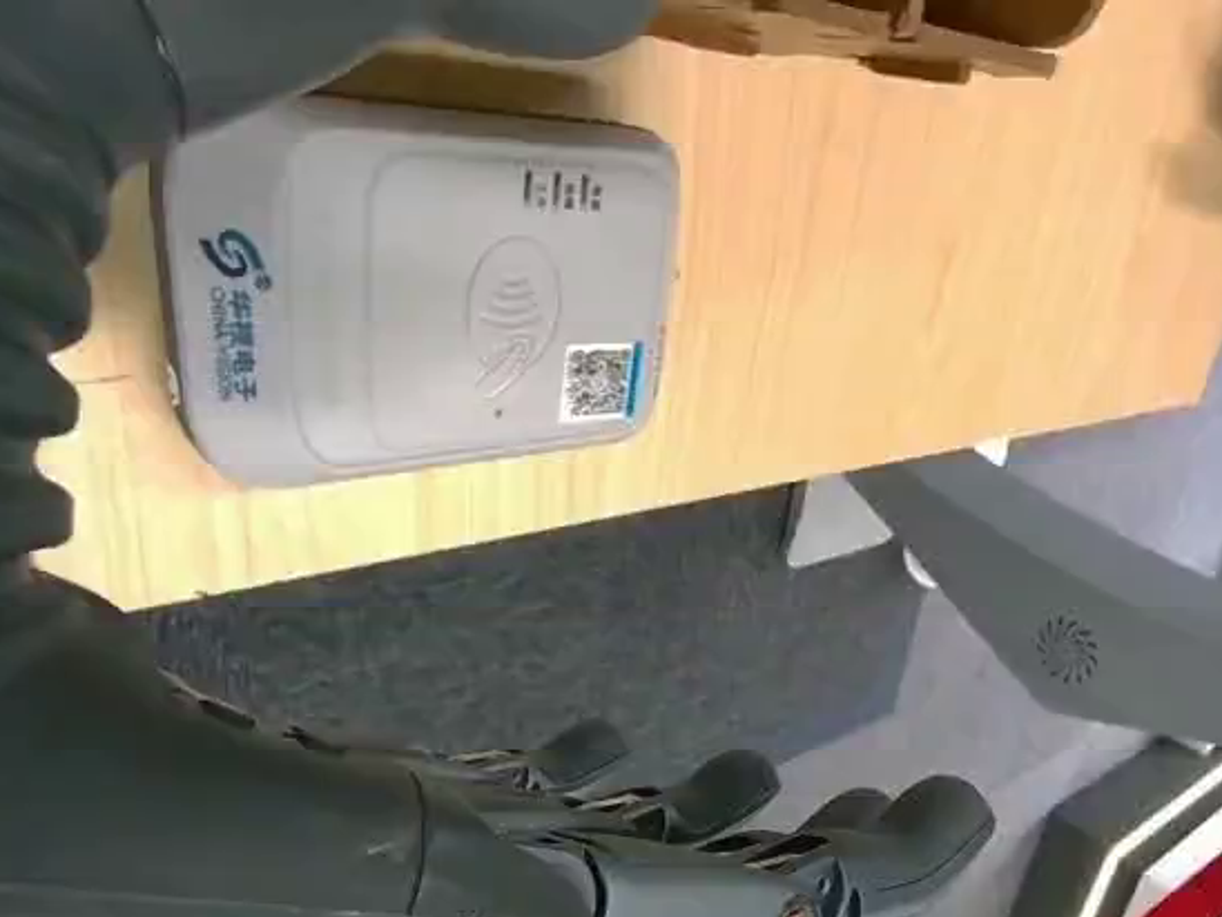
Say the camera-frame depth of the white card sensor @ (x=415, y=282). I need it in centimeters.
Somewhere near 23.1 cm.
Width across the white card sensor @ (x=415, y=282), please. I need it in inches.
Approximately 3.4 in.
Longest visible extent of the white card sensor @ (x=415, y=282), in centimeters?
Looks like 13.0 cm.
